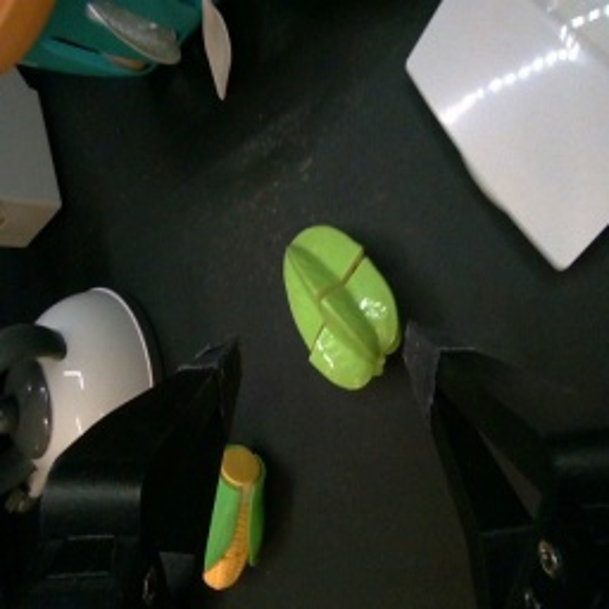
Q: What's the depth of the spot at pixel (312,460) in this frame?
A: I'd estimate 22.4cm.
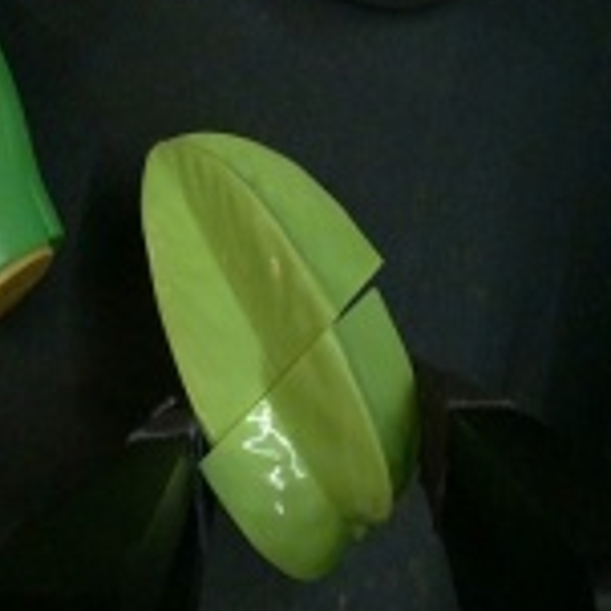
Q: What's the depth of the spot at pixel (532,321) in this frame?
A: I'd estimate 18.6cm.
